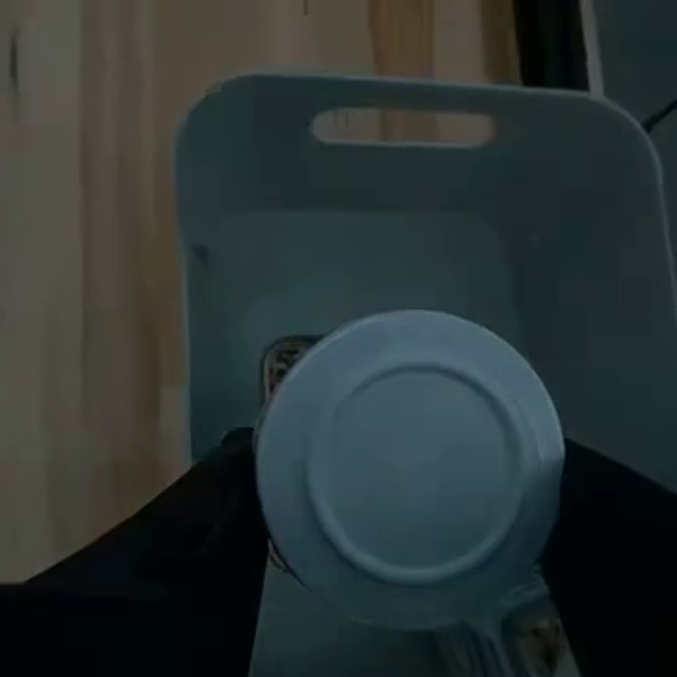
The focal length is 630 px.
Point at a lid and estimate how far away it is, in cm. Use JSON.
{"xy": [410, 433], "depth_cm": 9.1}
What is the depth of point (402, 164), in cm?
21.8
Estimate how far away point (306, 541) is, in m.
0.088
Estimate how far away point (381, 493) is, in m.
0.089
